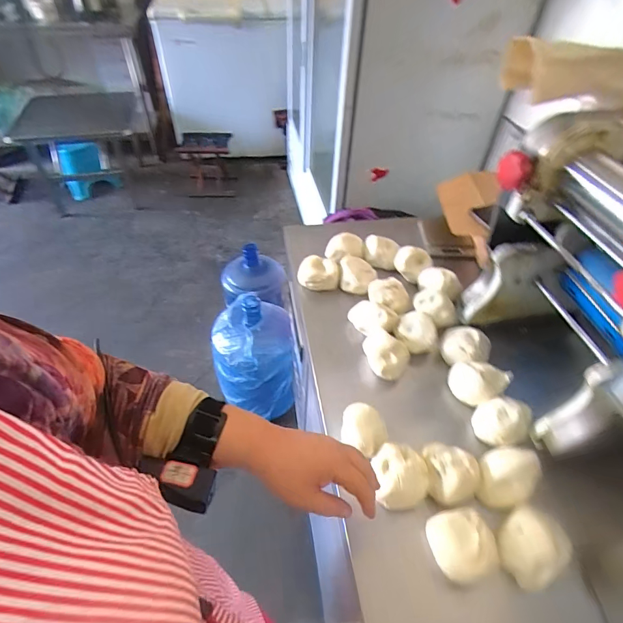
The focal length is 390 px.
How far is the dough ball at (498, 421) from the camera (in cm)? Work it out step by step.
Edge pixels: (470, 420), (532, 420)
Physical size ≈ 8.8 cm
Size in the image = 532 − 470 = 62 px
Distance from the camera = focal length × physical size / size in the image = 390 × 8.8 / 62 = 55.4 cm
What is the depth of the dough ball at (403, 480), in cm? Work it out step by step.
Edge pixels: (399, 444), (399, 510)
Physical size ≈ 8.4 cm
Size in the image = 510 − 444 = 66 px
Distance from the camera = focal length × physical size / size in the image = 390 × 8.4 / 66 = 49.6 cm
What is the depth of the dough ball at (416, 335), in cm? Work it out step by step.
Edge pixels: (415, 310), (416, 354)
Physical size ≈ 7.5 cm
Size in the image = √((416 − 415)² + (354 − 310)²) = 44 px
Distance from the camera = focal length × physical size / size in the image = 390 × 7.5 / 44 = 66.5 cm
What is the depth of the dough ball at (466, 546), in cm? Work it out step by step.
Edge pixels: (447, 510), (475, 582)
Physical size ≈ 8.9 cm
Size in the image = √((475 − 447)² + (582 − 510)²) = 77 px
Distance from the camera = focal length × physical size / size in the image = 390 × 8.9 / 77 = 45.1 cm
